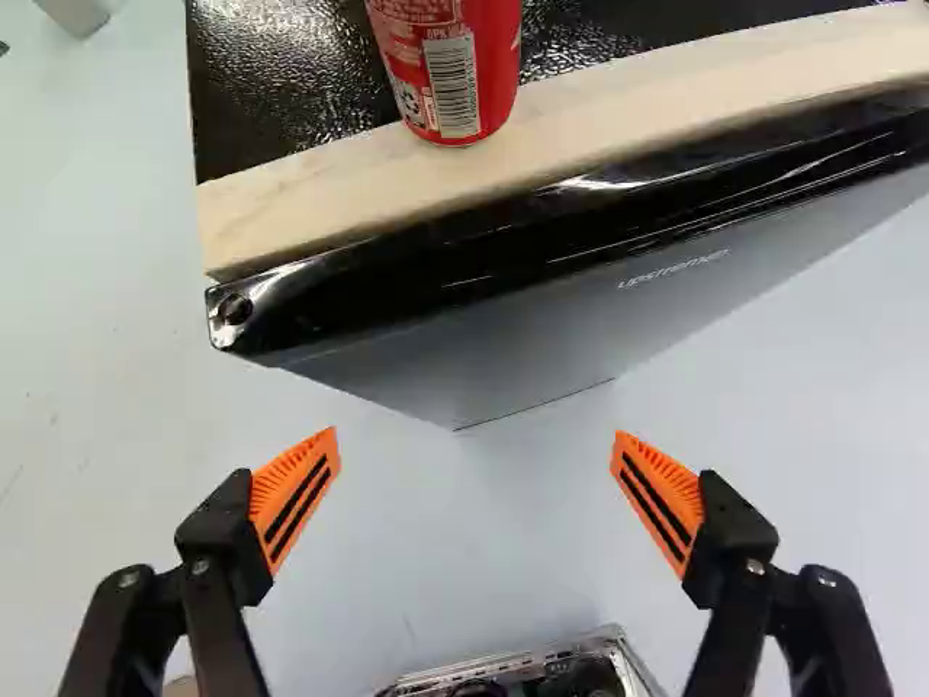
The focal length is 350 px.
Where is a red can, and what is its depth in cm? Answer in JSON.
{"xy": [452, 66], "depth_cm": 13.1}
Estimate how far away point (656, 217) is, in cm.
17.0
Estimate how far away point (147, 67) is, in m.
1.321
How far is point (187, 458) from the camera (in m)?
0.922
